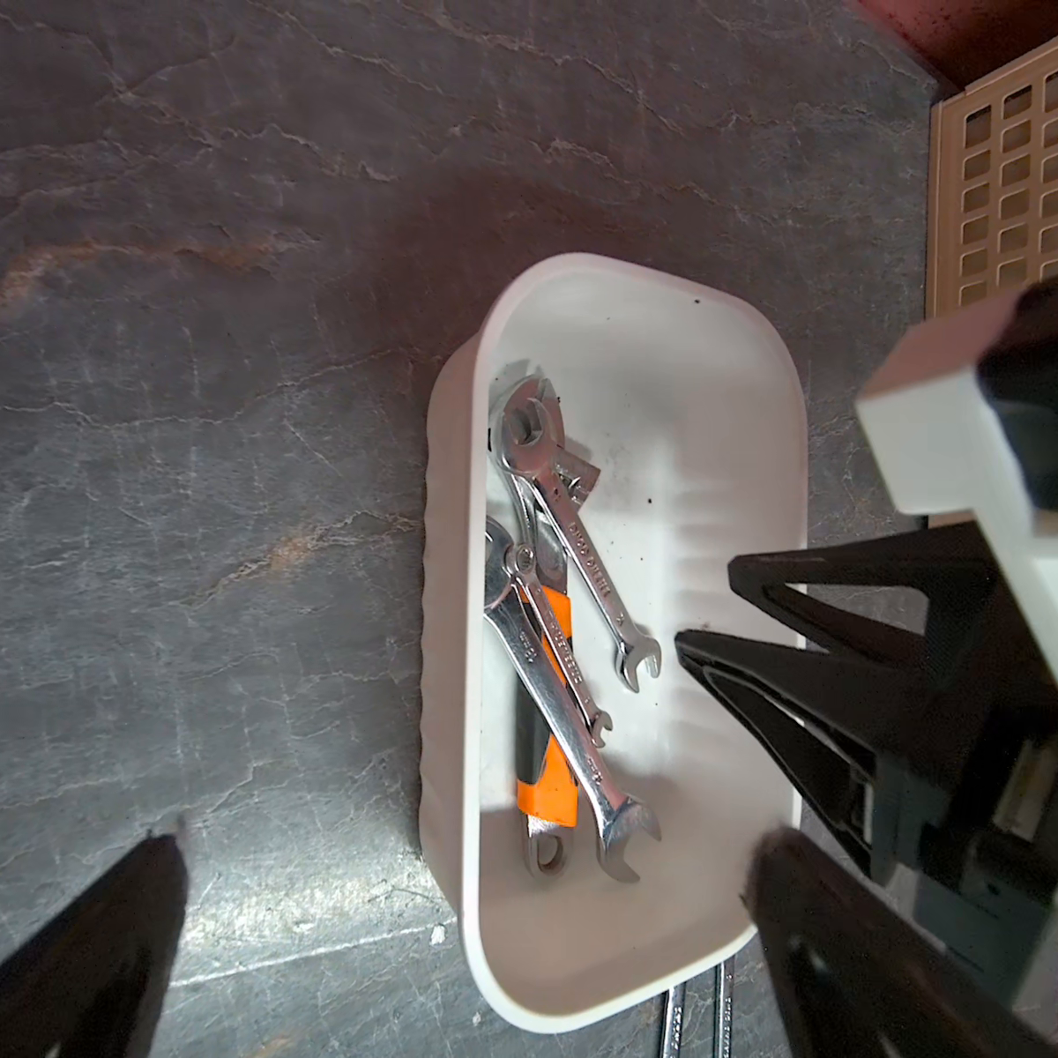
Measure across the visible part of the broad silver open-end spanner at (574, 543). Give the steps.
Real size ≈ 14.7 cm
Edge pixels: (511, 392), (635, 689)
Size in pixels = √((635 - 511)² + (689 - 392)²) = 322 px
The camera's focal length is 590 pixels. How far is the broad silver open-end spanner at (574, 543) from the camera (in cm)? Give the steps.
Distance from the camera = focal length × real size / size in pixels = 590 × 14.7 / 322 = 26.9 cm
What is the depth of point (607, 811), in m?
0.260
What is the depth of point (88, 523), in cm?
19.0
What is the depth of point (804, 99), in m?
0.358
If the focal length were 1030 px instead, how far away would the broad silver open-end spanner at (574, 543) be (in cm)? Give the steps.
Distance from the camera = focal length × real size / size in pixels = 1030 × 14.7 / 322 = 47.0 cm
